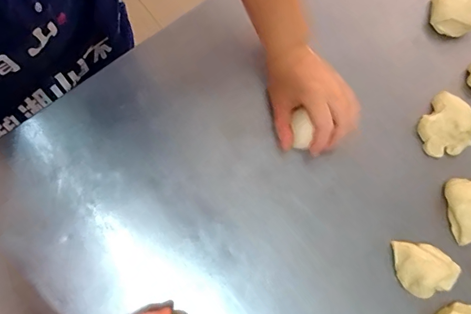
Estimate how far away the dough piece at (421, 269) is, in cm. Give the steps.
Edges: (394, 269), (461, 269)
Real span ≈ 7.6 cm
Span in the image = 461 − 394 = 67 px
Focal length ≈ 400 px
Depth = focal length × real span / span in the image = 400 × 7.6 / 67 = 45.4 cm
